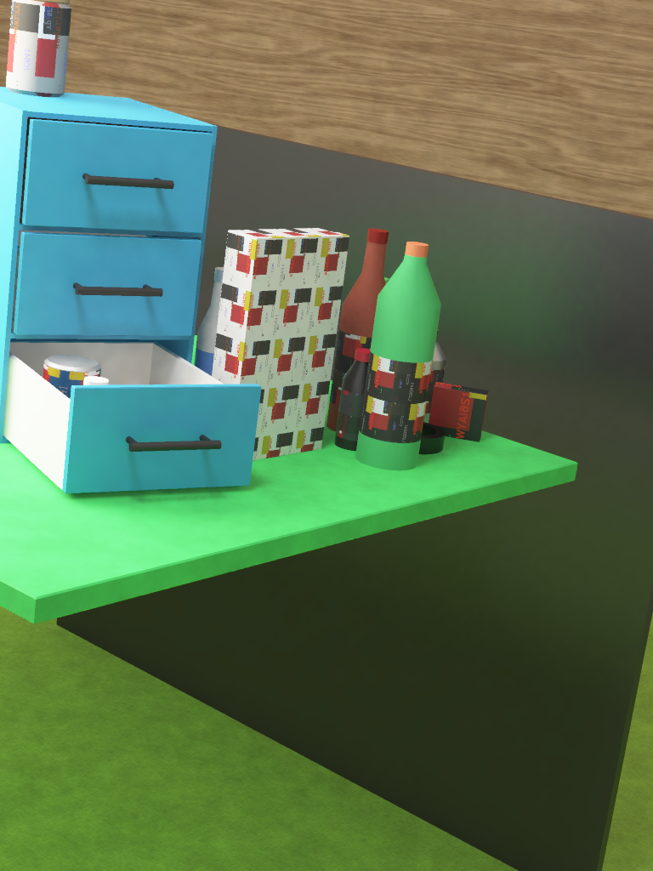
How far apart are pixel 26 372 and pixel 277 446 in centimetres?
37.0

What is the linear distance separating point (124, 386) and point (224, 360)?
242 mm

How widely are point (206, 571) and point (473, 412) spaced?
2.382ft

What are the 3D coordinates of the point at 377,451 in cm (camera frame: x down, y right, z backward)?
(2.2, 7.1, -220.7)

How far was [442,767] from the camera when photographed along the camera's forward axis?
9.875 ft

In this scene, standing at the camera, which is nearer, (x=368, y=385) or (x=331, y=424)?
(x=368, y=385)

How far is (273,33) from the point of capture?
17.471 ft

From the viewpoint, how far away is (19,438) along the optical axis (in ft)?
6.746

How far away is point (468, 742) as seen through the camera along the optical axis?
296.1cm

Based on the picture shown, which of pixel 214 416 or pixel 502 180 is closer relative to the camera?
pixel 214 416

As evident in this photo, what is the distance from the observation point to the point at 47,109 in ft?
6.692

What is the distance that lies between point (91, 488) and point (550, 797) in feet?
4.246

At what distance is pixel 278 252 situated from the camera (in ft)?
6.862

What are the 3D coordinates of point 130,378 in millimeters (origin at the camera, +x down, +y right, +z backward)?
(-81, -278, -2259)

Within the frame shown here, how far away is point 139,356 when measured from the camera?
7.399ft

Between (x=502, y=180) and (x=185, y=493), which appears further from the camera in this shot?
(x=502, y=180)

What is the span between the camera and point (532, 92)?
500.8 cm
